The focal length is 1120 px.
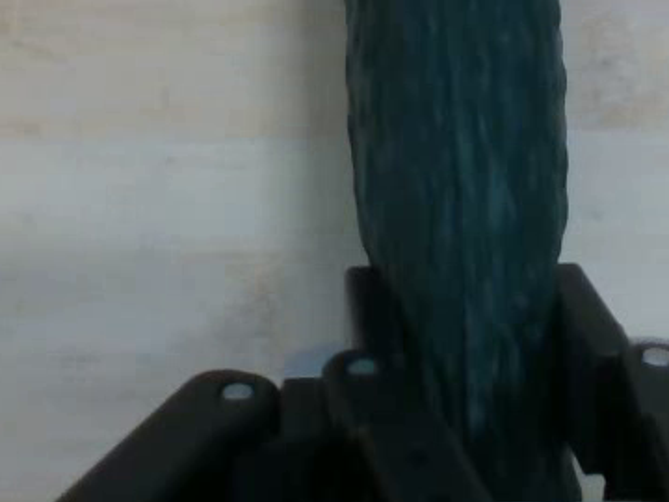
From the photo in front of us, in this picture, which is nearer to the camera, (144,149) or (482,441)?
(482,441)

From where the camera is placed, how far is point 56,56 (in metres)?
0.231

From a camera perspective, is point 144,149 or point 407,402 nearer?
point 407,402

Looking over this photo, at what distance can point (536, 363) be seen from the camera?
17.5cm

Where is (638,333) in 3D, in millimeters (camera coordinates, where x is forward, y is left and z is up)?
(225, -59, -16)

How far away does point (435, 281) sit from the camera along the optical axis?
0.174 metres

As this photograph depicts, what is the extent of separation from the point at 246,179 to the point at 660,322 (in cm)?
8.7

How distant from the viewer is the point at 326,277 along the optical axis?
225mm

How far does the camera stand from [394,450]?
0.123 m

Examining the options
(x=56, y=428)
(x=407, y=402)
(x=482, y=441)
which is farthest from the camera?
(x=56, y=428)

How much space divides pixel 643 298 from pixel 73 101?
12.2 centimetres

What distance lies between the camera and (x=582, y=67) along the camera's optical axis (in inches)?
9.16

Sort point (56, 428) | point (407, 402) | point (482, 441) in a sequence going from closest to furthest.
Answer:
point (407, 402) < point (482, 441) < point (56, 428)

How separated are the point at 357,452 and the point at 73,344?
0.110 meters

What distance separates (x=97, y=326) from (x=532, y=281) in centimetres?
9.2

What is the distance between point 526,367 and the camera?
6.87 inches

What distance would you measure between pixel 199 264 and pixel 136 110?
3.5 cm

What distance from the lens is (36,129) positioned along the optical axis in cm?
22.9

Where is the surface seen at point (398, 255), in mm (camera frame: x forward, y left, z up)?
(177, -10, -1)

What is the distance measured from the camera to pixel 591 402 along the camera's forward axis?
163mm

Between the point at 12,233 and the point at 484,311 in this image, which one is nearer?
the point at 484,311

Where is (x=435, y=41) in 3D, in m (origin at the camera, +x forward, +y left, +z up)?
(0.175, -0.016, 0.033)

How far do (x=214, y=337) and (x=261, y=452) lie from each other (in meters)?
0.082
